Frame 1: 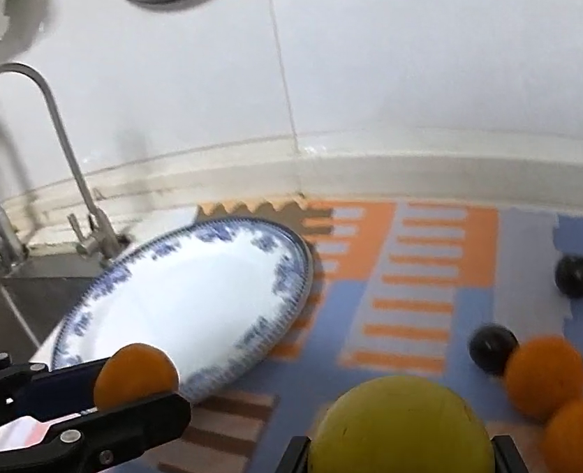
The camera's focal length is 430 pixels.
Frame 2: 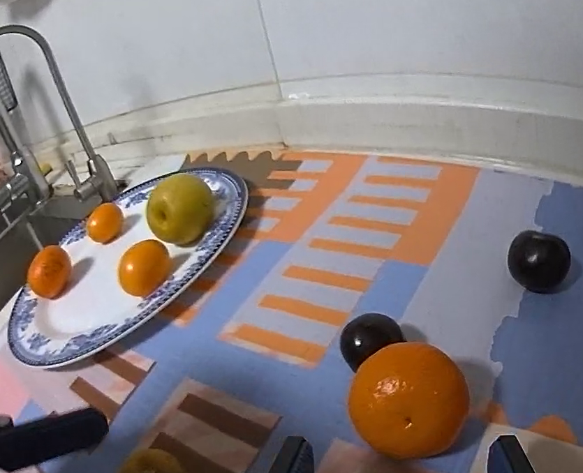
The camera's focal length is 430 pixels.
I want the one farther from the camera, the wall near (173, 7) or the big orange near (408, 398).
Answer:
wall
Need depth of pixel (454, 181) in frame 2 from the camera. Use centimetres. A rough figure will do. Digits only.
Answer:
27
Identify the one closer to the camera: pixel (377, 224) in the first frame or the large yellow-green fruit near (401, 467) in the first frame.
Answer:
large yellow-green fruit near (401, 467) in the first frame
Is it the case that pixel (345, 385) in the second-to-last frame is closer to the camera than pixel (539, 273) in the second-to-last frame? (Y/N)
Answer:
Y
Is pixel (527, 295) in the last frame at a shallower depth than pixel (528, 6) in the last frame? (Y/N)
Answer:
Y
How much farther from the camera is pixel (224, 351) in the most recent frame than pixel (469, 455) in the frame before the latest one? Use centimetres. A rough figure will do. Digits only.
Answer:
13
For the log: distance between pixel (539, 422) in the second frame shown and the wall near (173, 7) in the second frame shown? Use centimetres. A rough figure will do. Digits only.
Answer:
47
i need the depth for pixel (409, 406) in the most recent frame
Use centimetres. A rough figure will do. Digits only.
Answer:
12
